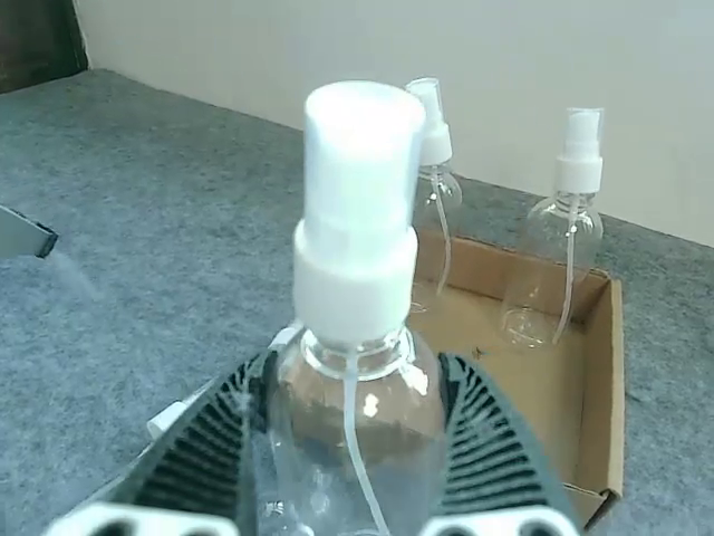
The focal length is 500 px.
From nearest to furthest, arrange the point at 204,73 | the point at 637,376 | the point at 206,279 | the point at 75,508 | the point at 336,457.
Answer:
the point at 336,457
the point at 75,508
the point at 637,376
the point at 206,279
the point at 204,73

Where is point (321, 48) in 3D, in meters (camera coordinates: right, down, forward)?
(-0.048, -0.220, 0.504)

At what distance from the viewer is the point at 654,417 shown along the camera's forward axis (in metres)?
0.280

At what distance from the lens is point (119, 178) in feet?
1.509

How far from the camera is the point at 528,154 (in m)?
0.456

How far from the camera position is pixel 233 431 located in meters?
0.094

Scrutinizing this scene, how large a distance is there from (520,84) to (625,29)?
0.086 m

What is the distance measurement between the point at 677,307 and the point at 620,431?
0.177m

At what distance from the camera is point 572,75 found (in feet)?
1.331

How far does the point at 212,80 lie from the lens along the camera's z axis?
0.595 meters

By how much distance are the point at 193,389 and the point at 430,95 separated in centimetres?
20.3

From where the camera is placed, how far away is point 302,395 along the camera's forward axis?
0.339ft

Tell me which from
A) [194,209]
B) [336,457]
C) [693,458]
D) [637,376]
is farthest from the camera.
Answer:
[194,209]

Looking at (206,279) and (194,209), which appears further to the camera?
(194,209)

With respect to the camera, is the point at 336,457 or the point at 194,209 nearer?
the point at 336,457

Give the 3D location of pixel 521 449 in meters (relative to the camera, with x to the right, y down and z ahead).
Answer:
(0.027, 0.032, 0.089)

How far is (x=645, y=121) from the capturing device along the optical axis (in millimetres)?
397

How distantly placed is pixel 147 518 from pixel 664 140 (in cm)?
44.1

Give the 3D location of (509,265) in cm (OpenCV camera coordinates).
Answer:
(9.3, -0.2, 33.5)

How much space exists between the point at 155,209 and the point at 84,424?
21.2 cm

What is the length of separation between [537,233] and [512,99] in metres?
0.200

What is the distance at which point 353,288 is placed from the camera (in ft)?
0.280
